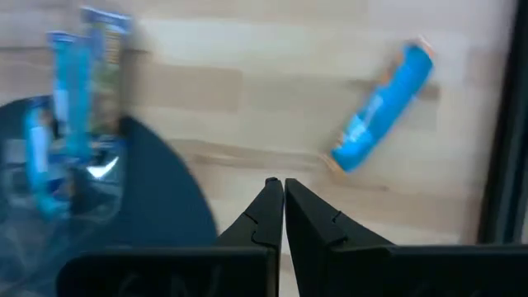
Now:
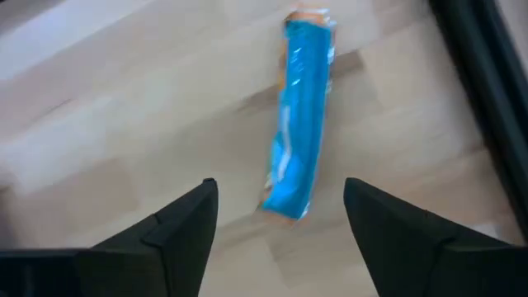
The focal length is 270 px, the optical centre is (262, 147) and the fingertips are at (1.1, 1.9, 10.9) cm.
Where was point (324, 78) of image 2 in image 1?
[414, 93]
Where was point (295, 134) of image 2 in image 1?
[377, 117]
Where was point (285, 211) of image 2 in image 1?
[342, 163]
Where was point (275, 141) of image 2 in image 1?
[356, 115]
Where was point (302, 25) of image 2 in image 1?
[420, 51]
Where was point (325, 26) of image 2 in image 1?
[432, 60]
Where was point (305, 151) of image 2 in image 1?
[377, 132]
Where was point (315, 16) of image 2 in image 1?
[427, 48]
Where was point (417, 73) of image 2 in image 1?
[469, 122]
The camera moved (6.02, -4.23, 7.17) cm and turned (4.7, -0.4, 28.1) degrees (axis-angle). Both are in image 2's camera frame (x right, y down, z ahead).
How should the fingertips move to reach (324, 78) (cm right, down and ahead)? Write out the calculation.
Match in image 1: (414, 93)
Lens distortion: small
Without the rotation = (414, 93) rotated by (-4.7, 0.4, -28.1) degrees = (376, 51)
Shift in x = 376 − 324 = 52 px
Pixels from centre = 376 − 262 = 114 px
Depth = (focal length × move right − pixels from centre × move ahead) ÷ shift = (270 × 6.02 − 114 × 7.17) ÷ 52 = (1625.4 − 817.38) ÷ 52 = 808.02 ÷ 52 = 15.5 cm
Right of the camera = (x − centre x) × depth ÷ focal length = (324 − 262) × 15.5 ÷ 270 = 3.6 cm
Down from the camera = (y − centre y) × depth ÷ focal length = (78 − 147) × 15.5 ÷ 270 = -4.0 cm
Offset = (right, down, depth) − fingertips = (3.6, -4.0, 15.5) − (1.1, 1.9, 10.9) = (2.5, -5.9, 4.6) cm
Would the fingertips close on that exact spot? no
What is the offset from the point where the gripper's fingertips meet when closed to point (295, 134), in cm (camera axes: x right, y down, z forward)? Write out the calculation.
Match in image 1: (377, 117)
Lens distortion: small
Without the rotation = (377, 117) rotated by (-4.7, 0.4, -28.1) degrees = (355, 88)
Shift in x = 355 − 295 = 60 px
Pixels from centre = 355 − 262 = 93 px
Depth = (focal length × move right − pixels from centre × move ahead) ÷ shift = (270 × 6.02 − 93 × 7.17) ÷ 60 = (1625.4 − 666.81) ÷ 60 = 958.59 ÷ 60 = 16.0 cm
Right of the camera = (x − centre x) × depth ÷ focal length = (295 − 262) × 16.0 ÷ 270 = 2.0 cm
Down from the camera = (y − centre y) × depth ÷ focal length = (134 − 147) × 16.0 ÷ 270 = -0.8 cm
Offset = (right, down, depth) − fingertips = (2.0, -0.8, 16.0) − (1.1, 1.9, 10.9) = (0.9, -2.7, 5.1) cm
Would the fingertips close on that exact spot? no
